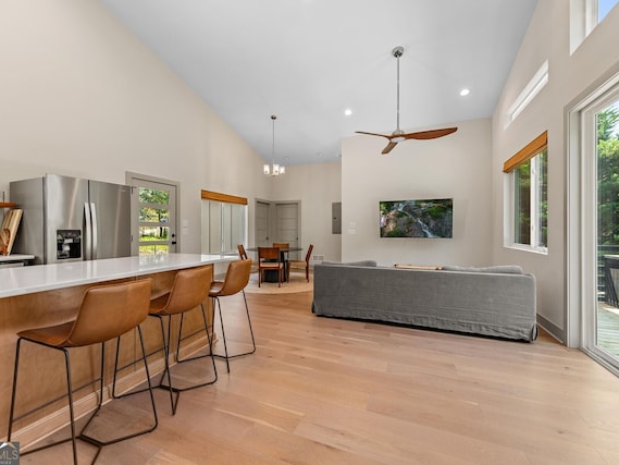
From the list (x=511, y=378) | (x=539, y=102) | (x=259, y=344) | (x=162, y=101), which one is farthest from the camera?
(x=162, y=101)

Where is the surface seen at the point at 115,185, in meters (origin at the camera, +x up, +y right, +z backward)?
(0.60, -2.51, -3.84)

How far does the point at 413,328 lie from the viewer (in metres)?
3.49

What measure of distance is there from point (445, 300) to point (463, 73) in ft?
12.0

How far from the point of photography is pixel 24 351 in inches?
60.0

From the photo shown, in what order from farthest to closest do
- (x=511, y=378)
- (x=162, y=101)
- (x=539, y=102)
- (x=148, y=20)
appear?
(x=162, y=101) → (x=148, y=20) → (x=539, y=102) → (x=511, y=378)

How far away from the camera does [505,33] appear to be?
4.12m

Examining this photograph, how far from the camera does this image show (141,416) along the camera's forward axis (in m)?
1.78

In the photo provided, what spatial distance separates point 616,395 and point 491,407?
91cm

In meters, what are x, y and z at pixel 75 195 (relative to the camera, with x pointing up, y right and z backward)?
(0.41, -2.63, -3.31)

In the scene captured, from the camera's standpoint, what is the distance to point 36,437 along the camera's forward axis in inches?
60.7

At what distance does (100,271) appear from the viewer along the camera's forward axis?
173 cm

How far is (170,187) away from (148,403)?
13.9 ft

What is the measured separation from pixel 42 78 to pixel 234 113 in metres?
3.36

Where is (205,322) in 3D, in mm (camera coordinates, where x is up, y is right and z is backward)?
(-795, -922, -2640)

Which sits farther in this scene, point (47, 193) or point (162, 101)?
point (162, 101)

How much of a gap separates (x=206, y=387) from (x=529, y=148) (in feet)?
14.6

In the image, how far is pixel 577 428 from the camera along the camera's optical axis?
174 cm

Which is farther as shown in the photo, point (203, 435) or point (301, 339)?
point (301, 339)

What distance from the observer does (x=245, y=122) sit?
6665 millimetres

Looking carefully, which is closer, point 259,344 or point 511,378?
point 511,378

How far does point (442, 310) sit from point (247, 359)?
214 cm

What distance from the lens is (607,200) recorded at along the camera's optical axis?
100 inches
